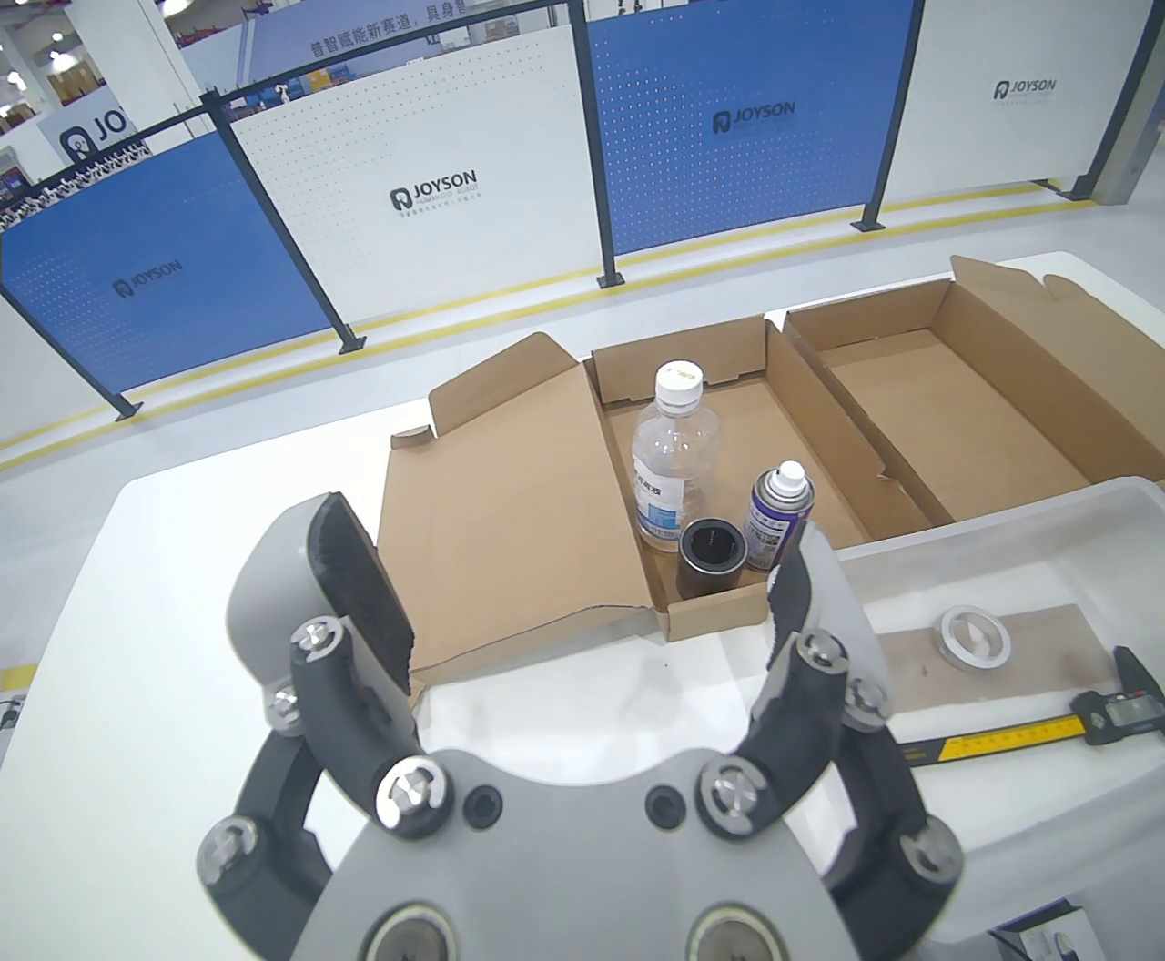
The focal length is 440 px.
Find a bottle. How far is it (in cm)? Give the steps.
Position in the image: (671, 455)
Edge pixels: (632, 448), (713, 462)
Size in pixels = sqrt((713 - 632)^2 + (462 - 448)^2) = 82 px
Physical size: about 5.9 cm
Depth = focal length * physical size / size in pixels = 440 * 5.9 / 82 = 31.7 cm
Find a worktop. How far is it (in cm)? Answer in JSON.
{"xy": [183, 592], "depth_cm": 48.1}
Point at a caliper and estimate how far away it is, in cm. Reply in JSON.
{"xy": [1029, 733], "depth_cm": 27.1}
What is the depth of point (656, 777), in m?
0.063
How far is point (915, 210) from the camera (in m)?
2.248
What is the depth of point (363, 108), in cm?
167.7
